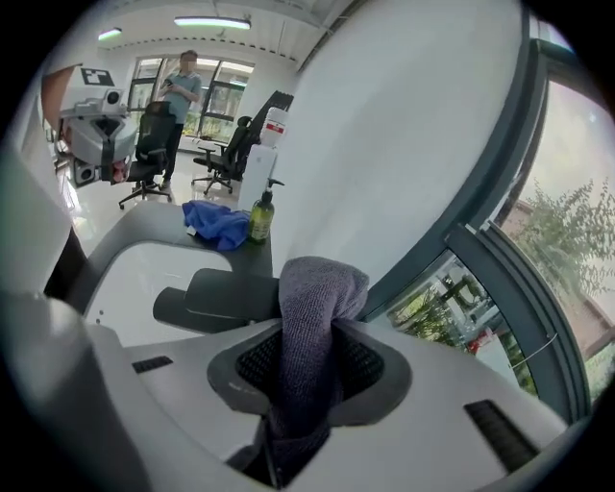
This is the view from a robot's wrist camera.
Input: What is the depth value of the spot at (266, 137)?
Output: 133.8cm
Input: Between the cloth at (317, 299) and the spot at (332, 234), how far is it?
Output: 25.2cm
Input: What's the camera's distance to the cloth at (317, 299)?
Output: 9.0cm
